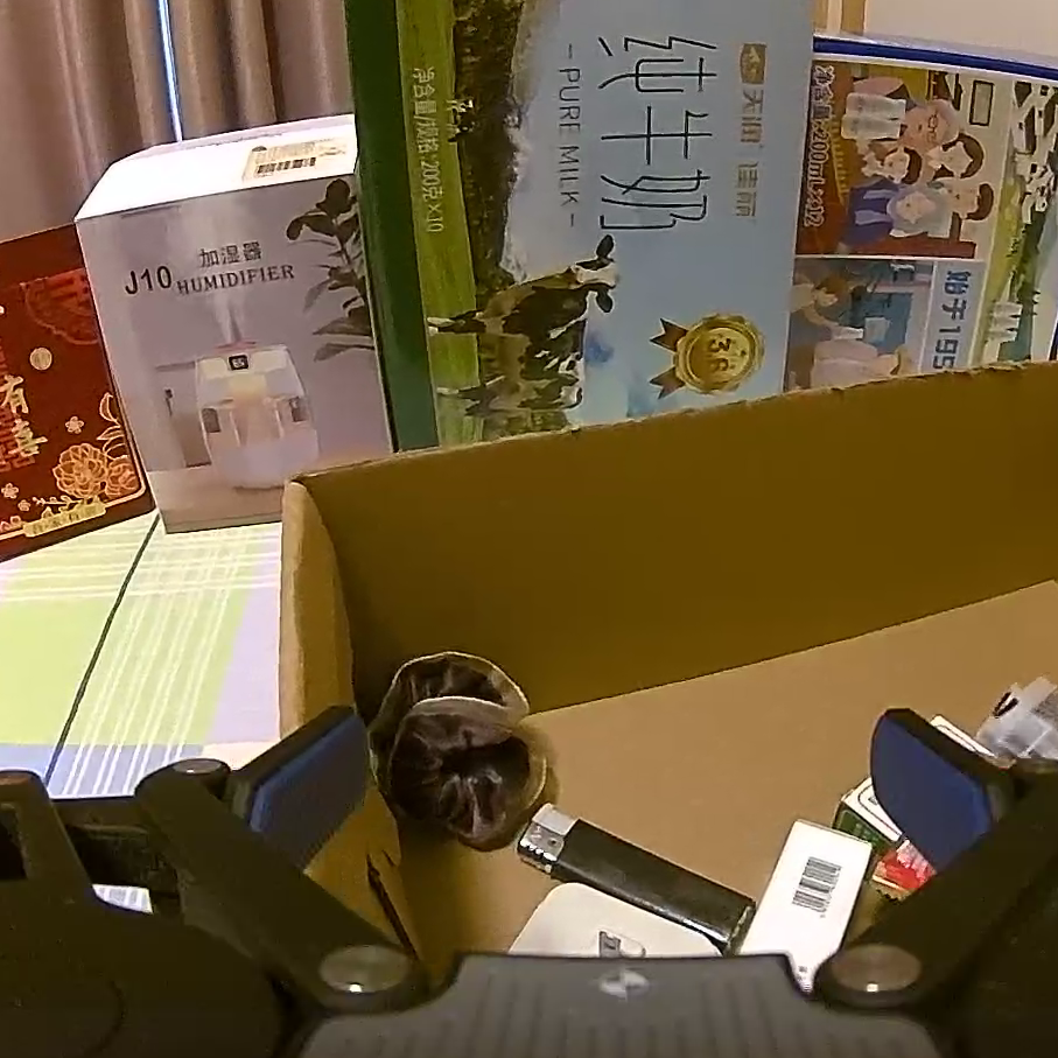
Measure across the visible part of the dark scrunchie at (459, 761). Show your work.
Physical size ~ 7.3 cm
Opposite edges: (412, 659), (503, 846)
Size in the image = sqrt((503 - 412)**2 + (846 - 659)**2) = 208 px
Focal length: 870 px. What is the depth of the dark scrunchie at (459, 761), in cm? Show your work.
Distance = focal length * physical size / size in the image = 870 * 7.3 / 208 = 30.5 cm
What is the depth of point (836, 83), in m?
0.396
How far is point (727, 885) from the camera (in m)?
0.280
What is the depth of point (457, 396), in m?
0.417
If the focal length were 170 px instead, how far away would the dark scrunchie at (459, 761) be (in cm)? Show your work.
Distance = focal length * physical size / size in the image = 170 * 7.3 / 208 = 6.0 cm
